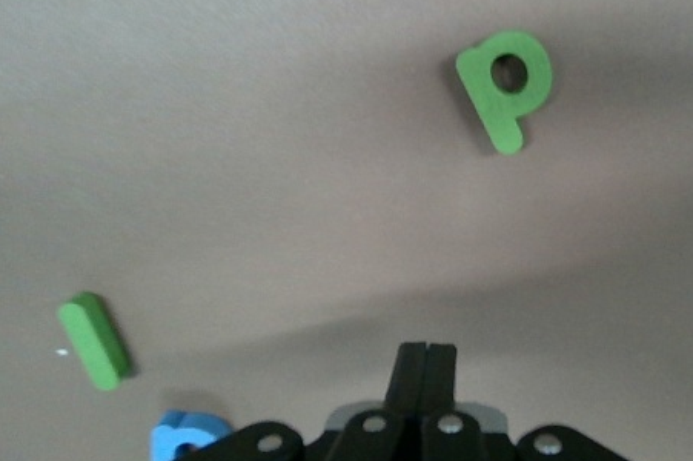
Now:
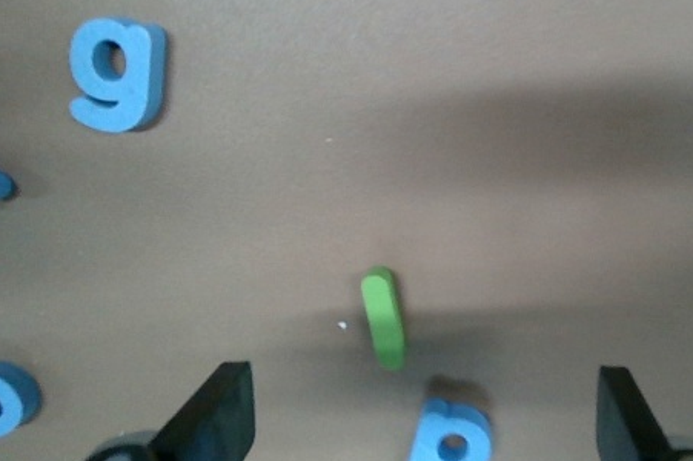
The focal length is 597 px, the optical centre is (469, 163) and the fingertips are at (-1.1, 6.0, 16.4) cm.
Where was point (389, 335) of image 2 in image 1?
[97, 358]
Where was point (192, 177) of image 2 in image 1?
out of view
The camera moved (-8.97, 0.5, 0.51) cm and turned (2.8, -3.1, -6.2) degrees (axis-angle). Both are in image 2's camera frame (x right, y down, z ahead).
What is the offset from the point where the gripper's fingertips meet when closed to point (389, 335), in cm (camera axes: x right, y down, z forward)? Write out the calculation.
Match in image 1: (97, 358)
Lens distortion: small
Without the rotation = (97, 358) rotated by (-2.8, 3.1, 6.2) degrees = (115, 345)
Shift in x = 115 - 389 = -274 px
Pixels from centre = 115 - 469 = -354 px
Depth = (focal length * move right - pixels from centre * move ahead) / shift = (597 * (-8.97) - (-354) * 0.51) / (-274) = (-5355.09 - (-180.54)) / (-274) = -5174.55 / (-274) = 18.9 cm
Right of the camera = (x - centre x) * depth / focal length = (389 - 469) * 18.9 / 597 = -2.5 cm
Down from the camera = (y - centre y) * depth / focal length = (335 - 163) * 18.9 / 597 = 5.4 cm
Offset = (right, down, depth) - fingertips = (-2.5, 5.4, 18.9) - (-1.1, 6.0, 16.4) = (-1.4, -0.6, 2.5) cm
Would the fingertips close on that exact spot? no
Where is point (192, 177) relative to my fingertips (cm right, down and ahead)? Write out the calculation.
Match in image 1: out of view, so can't triangulate
Depth: about 18.7 cm
Right of the camera = (x - centre x) * depth / focal length = (192 - 469) * 18.7 / 597 = -8.7 cm
Down from the camera = (y - centre y) * depth / focal length = (177 - 163) * 18.7 / 597 = 0.4 cm
Offset = (right, down, depth) - fingertips = (-8.7, 0.4, 18.7) - (-1.1, 6.0, 16.4) = (-7.6, -5.6, 2.3) cm
Would the fingertips close on that exact spot? no
